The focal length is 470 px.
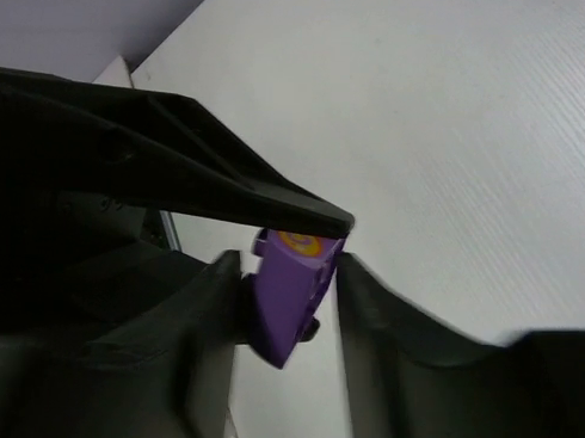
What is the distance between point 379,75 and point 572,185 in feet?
0.599

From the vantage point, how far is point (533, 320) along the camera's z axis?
12.57 inches

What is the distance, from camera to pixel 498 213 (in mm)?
342

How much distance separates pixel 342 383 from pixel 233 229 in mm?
182

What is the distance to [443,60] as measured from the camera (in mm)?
385

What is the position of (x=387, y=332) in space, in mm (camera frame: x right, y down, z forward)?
(16, 19, 82)

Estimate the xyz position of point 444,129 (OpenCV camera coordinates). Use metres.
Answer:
(0.122, -0.072, 0.375)

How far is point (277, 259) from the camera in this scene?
12.9 centimetres

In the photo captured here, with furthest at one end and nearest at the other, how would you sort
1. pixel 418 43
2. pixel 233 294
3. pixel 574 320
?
pixel 418 43
pixel 574 320
pixel 233 294

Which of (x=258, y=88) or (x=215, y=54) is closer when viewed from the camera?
(x=258, y=88)

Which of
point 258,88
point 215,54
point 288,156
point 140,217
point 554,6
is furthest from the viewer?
point 215,54

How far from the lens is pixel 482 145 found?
0.356 metres

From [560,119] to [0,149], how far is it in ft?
1.140

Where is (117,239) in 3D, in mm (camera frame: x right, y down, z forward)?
(-64, 7, 172)

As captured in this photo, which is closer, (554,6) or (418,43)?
(554,6)

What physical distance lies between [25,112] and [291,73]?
1.308ft

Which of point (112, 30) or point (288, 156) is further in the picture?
point (112, 30)

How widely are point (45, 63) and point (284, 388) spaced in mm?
539

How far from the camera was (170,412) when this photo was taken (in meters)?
0.068

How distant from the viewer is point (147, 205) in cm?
12.4

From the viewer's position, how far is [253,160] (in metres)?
0.168

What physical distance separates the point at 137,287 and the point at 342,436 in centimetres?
28.7

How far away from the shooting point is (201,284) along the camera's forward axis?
112mm
